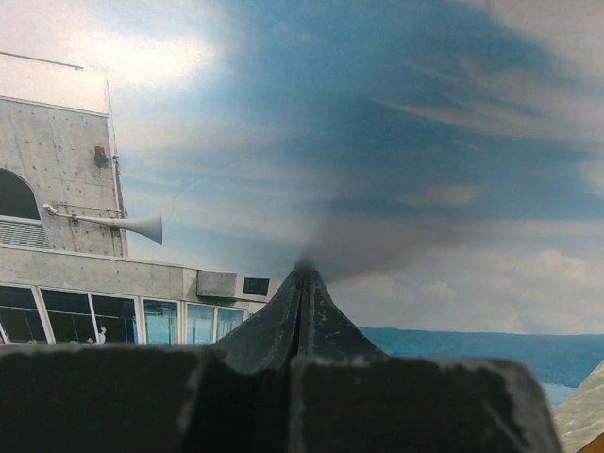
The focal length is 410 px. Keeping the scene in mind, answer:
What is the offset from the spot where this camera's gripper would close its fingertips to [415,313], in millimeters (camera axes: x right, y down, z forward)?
(45, 17, 15)

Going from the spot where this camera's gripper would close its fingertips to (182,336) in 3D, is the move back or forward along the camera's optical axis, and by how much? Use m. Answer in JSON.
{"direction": "forward", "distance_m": 0.021}

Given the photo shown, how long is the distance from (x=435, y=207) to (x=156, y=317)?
0.373 feet

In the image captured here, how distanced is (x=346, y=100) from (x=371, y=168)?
0.02m

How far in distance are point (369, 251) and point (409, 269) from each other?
0.059 ft

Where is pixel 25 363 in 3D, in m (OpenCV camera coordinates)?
(-0.023, 0.011, 0.034)

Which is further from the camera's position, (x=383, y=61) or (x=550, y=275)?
(x=550, y=275)

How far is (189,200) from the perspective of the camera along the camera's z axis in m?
0.13

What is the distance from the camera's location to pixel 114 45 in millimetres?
100

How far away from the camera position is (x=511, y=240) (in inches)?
5.50

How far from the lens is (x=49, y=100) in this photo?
0.11 meters

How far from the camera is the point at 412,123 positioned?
11.2 centimetres

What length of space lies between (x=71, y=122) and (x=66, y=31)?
2.4cm

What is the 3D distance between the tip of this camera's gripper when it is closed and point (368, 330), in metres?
0.04

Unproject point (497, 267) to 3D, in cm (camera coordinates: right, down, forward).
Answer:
(7.3, 1.5, 14.8)

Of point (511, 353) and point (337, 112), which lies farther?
point (511, 353)

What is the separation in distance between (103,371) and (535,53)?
0.379ft

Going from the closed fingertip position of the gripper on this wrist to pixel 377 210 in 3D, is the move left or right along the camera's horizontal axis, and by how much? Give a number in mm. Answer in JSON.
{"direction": "right", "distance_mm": 23}

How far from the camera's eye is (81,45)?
10.0cm

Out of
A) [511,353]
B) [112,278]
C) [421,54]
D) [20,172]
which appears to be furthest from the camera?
[511,353]

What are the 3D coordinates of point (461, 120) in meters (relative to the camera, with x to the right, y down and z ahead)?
(0.045, -0.030, 0.112)

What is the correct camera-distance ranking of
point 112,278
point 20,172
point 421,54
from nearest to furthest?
1. point 421,54
2. point 20,172
3. point 112,278

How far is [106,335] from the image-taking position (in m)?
0.17

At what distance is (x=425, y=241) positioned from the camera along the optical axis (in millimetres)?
140

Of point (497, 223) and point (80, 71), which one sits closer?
point (80, 71)

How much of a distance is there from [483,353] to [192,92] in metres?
0.16

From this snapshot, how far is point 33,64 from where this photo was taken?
103 millimetres
